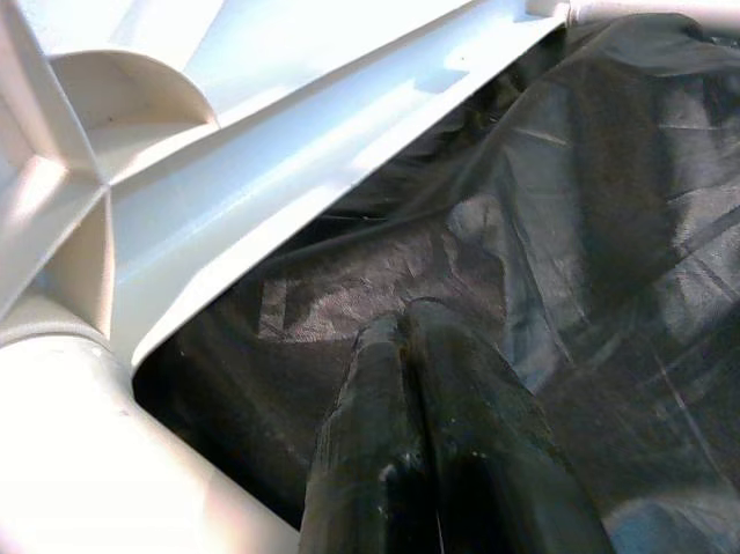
The image puts pixel column 388, row 379 at a depth of 70 millimeters.
The distance from the camera to pixel column 358, row 401 is 65 millimeters.
Measured from the camera, pixel column 381, row 400 is 65 millimeters away.
